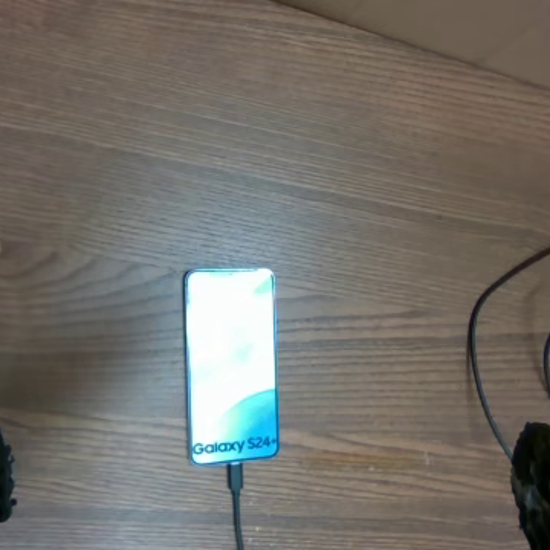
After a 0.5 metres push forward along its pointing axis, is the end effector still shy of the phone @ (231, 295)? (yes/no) No
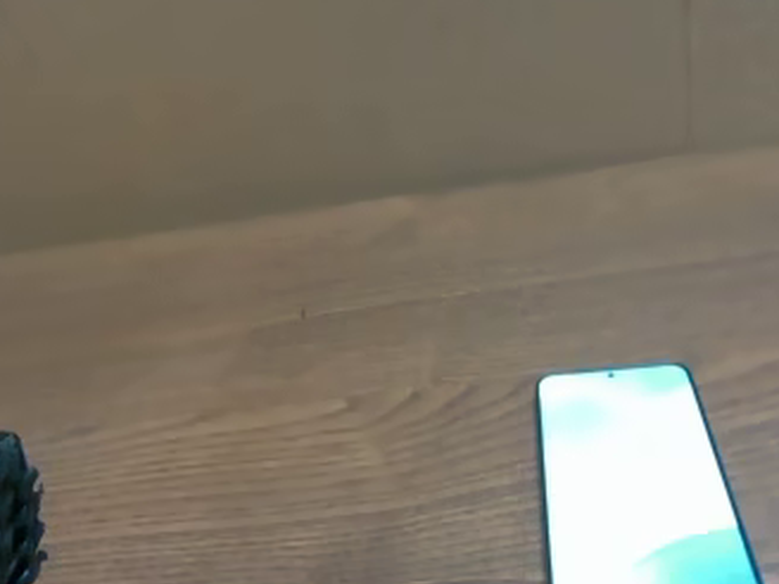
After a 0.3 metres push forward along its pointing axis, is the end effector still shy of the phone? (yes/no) No
